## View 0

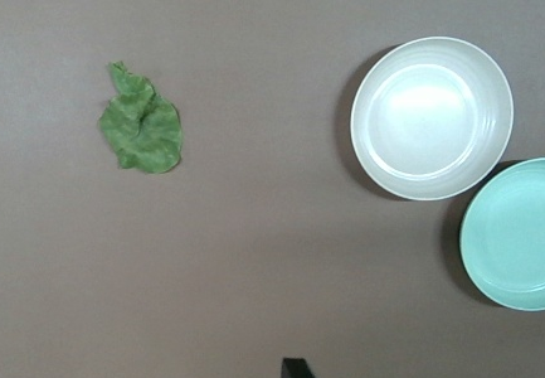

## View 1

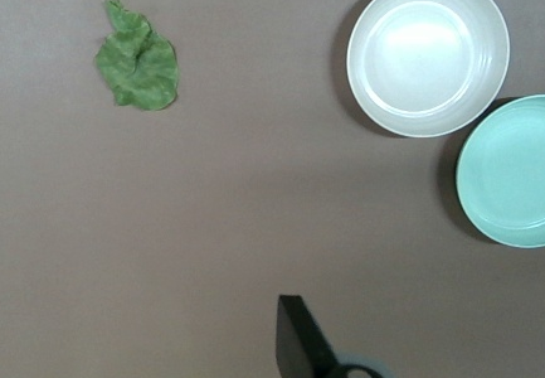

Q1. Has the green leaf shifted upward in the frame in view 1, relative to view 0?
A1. yes

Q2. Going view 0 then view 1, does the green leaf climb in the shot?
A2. yes

